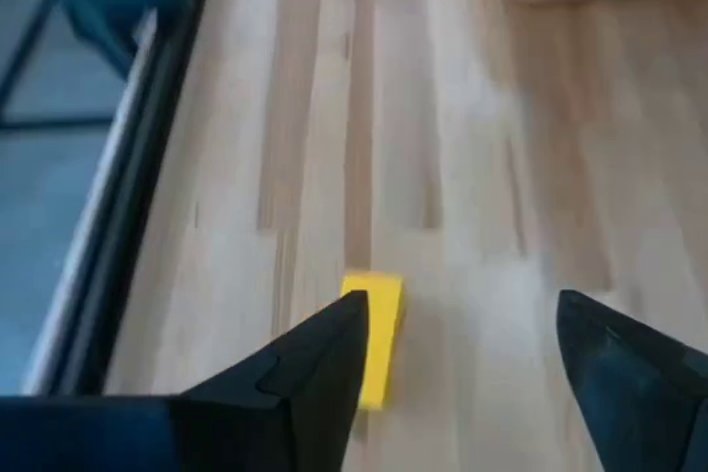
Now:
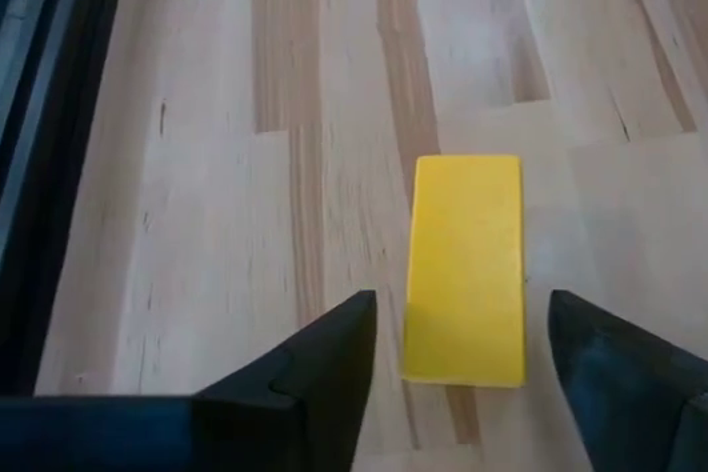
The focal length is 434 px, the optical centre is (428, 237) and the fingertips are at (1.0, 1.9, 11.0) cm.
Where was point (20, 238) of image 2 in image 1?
[107, 293]
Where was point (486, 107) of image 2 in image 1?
[404, 229]
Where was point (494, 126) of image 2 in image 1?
[406, 244]
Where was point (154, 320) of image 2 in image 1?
[181, 363]
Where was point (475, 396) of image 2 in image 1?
[368, 417]
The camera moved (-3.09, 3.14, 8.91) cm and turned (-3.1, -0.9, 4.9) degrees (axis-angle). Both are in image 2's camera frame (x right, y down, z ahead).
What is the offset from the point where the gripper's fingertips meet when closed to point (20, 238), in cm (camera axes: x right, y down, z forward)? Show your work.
In image 1: (107, 293)
Lens distortion: small
Without the rotation = (107, 293) rotated by (3.1, 0.9, -4.9) degrees = (124, 295)
Disparity in x = 124 - 20 = 104 px
Pixels from centre = 124 - 428 = -304 px
Depth = (focal length * move right - pixels from centre * move ahead) / disparity = (434 * (-3.09) - (-304) * 8.91) / 104 = (-1341.06 - (-2708.64)) / 104 = 1367.58 / 104 = 13.1 cm
Right of the camera ≈ -12.5 cm
Down from the camera ≈ 0.0 cm
From the fingertips = (right, down, depth) - fingertips = (-12.5, 0.0, 13.1) - (1.0, 1.9, 11.0) = (-13.5, -1.9, 2.1) cm
Would the fingertips close on that exact spot? no
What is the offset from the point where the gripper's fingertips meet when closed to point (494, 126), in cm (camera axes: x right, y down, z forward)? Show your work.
In image 1: (406, 244)
Lens distortion: small
Without the rotation = (406, 244) rotated by (3.1, 0.9, -4.9) degrees = (412, 222)
Disparity in y = 222 - 126 = 96 px
Pixels from centre = 222 - 237 = -15 px
Depth = (focal length * move down - pixels from centre * move ahead) / disparity = (434 * 3.14 - (-15) * 8.91) / 96 = (1362.76 - (-133.65)) / 96 = 1496.41 / 96 = 15.6 cm
Right of the camera = (x - centre x) * depth / focal length = (494 - 428) * 15.6 / 434 = 2.4 cm
Down from the camera = (y - centre y) * depth / focal length = (126 - 237) * 15.6 / 434 = -4.0 cm
From the fingertips = (right, down, depth) - fingertips = (2.4, -4.0, 15.6) - (1.0, 1.9, 11.0) = (1.4, -5.9, 4.6) cm
Would the fingertips close on that exact spot? no
